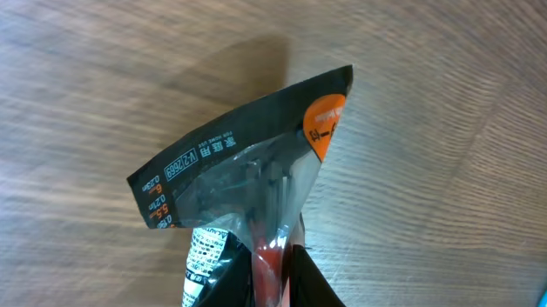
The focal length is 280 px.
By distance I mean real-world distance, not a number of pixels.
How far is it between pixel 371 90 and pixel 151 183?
9.2 centimetres

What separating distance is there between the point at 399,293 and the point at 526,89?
0.140 m

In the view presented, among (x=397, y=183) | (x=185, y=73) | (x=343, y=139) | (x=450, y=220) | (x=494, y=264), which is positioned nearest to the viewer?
(x=185, y=73)

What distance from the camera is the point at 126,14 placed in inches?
3.19

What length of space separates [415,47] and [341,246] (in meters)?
0.099

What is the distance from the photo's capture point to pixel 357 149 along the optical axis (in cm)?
12.7

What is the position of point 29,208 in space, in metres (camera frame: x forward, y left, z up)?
(0.089, 0.078, -0.017)

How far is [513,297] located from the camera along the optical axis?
0.785 ft

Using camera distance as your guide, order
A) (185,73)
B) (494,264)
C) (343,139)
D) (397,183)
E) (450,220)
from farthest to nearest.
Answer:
(494,264), (450,220), (397,183), (343,139), (185,73)

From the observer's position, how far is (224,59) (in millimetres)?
95

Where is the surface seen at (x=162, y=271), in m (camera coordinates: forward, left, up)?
(0.113, 0.045, -0.048)

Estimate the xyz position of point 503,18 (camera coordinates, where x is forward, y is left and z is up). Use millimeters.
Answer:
(132, -108, 63)

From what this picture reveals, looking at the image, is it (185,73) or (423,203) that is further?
(423,203)

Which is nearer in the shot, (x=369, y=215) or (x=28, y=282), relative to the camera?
(x=28, y=282)

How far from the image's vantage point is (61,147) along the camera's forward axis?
8.6cm

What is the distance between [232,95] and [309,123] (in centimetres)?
3.5

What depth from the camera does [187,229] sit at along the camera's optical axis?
0.111m

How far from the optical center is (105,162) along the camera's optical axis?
9.2 cm

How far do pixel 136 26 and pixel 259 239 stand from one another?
72 mm

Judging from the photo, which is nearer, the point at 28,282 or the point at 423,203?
the point at 28,282

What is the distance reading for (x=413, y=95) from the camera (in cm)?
12.8

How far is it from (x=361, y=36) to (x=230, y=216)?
8.4 centimetres

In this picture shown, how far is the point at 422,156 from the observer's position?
0.143 metres
